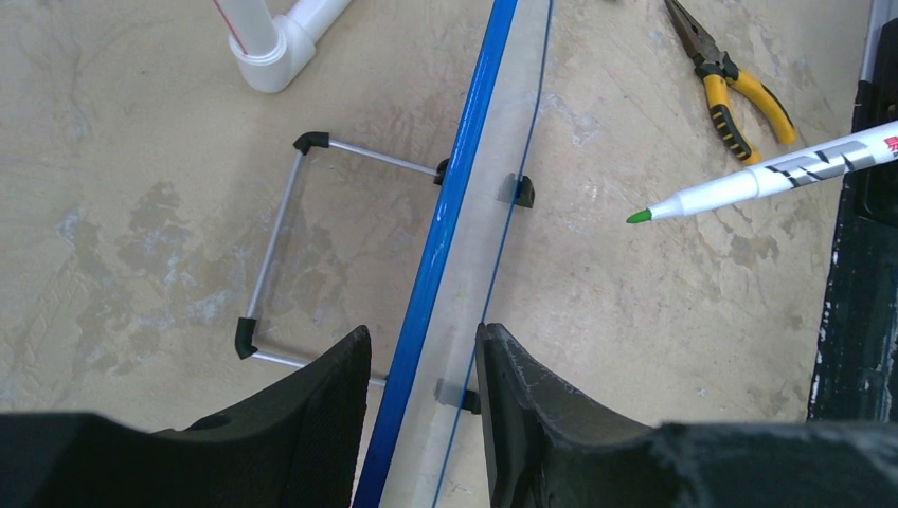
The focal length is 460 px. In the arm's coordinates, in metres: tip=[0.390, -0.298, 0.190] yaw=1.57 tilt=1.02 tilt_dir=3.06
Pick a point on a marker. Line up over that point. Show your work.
Marker: at (849, 153)
Where the gripper would land: (408, 335)
Error right in the image ≈ 0.112 m
Error up in the image ≈ 0.049 m
Image right, in the arm's axes = (cos(yaw), sin(yaw)) = (cos(1.57), sin(1.57)) = (0.001, 1.000)
Image up, in the arm's axes = (-sin(yaw), cos(yaw)) = (-1.000, 0.001)
Move = error right × image right + error up × image up = 0.112 × (0.001, 1.000) + 0.049 × (-1.000, 0.001) = (-0.049, 0.112) m
New position = tip + move = (0.390, -0.298) + (-0.049, 0.112) = (0.341, -0.186) m
Length of the move = √((-0.049)² + 0.112²) = 0.122 m
Lined up already (within 0.02 m)? 0.122 ≥ 0.02, so no
